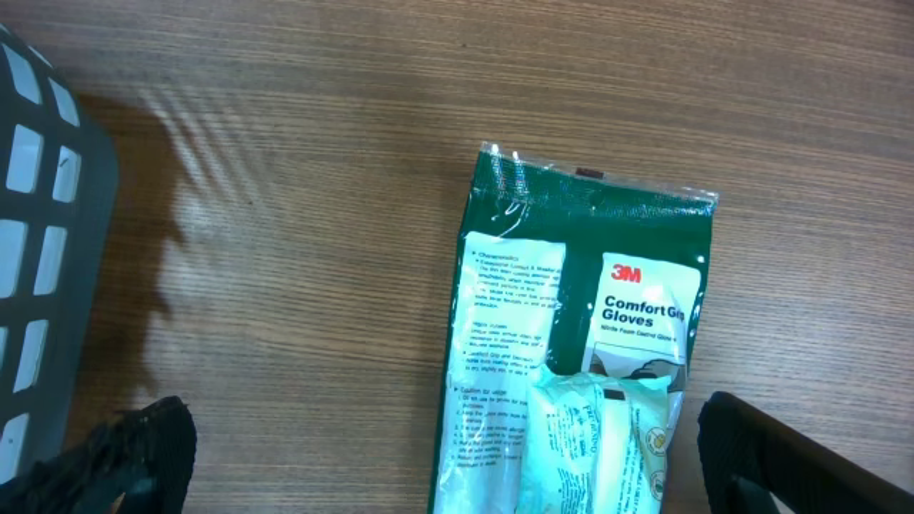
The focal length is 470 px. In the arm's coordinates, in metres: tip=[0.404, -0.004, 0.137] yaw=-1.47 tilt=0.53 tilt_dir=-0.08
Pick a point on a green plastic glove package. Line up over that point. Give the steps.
Green plastic glove package: pixel (586, 244)
Spot straight below the gripper: (427, 341)
Error right in the picture ≈ 0.079 m
Error up in the picture ≈ 0.050 m
Picture right, in the arm's axes = (cos(yaw), sin(yaw)) = (cos(-1.47), sin(-1.47)) = (0.101, -0.995)
Picture up, in the arm's axes = (-sin(yaw), cos(yaw)) = (0.995, 0.101)
Move = error right × picture right + error up × picture up = 0.079 × (0.101, -0.995) + 0.050 × (0.995, 0.101) = (0.058, -0.074) m
New position = tip + move = (0.404, -0.004) + (0.058, -0.074) = (0.462, -0.078) m
Length of the move = √(0.058² + (-0.074)²) = 0.094 m
Lined up to begin with (within 0.02 m)? 0.094 ≥ 0.02, so no
